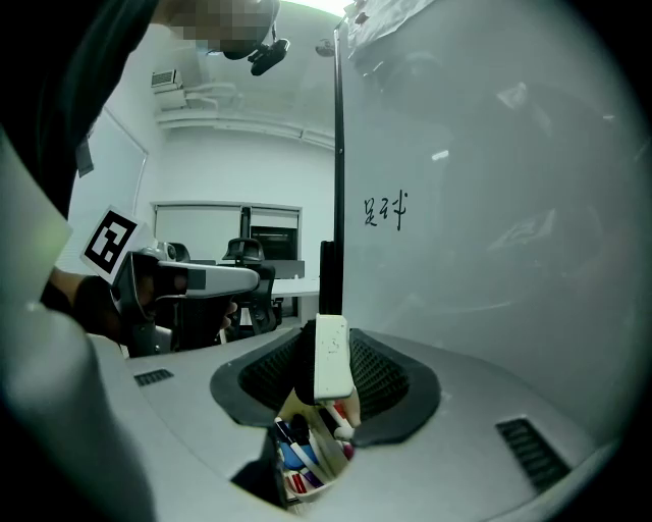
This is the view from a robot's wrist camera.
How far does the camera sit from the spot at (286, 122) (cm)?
165.4
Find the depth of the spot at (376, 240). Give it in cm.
12.3
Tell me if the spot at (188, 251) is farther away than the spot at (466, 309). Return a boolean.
true
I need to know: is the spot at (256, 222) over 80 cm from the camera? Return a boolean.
true
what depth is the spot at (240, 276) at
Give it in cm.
14.8
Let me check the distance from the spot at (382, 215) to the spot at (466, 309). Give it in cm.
8.6
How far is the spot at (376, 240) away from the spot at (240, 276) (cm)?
13.7
